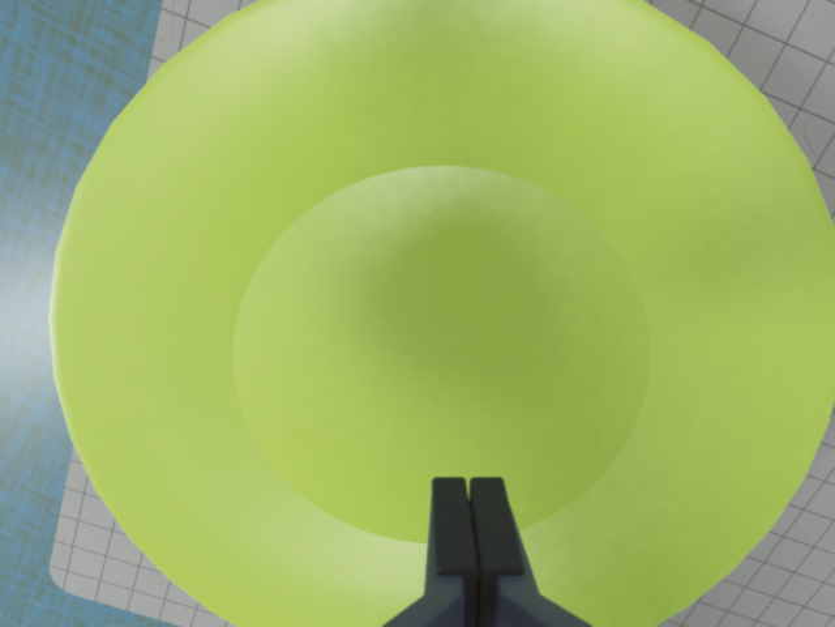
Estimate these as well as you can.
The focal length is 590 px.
Aligning the TCP with the spot at pixel [710, 328] requires a shift to the right.
I need to move sideways to line up with the spot at pixel [28, 9], and the move is 129 millimeters to the left.
To bring the jaws onto the plate at [445, 305] vertically in the wrist view, the gripper should travel 18 millimeters up.
The plate at [445, 305] lies at roughly 204 millimeters from the camera.
The sideways and vertical offset from the gripper's axis to the spot at pixel [803, 567] is 149 millimeters to the right and 97 millimeters down.
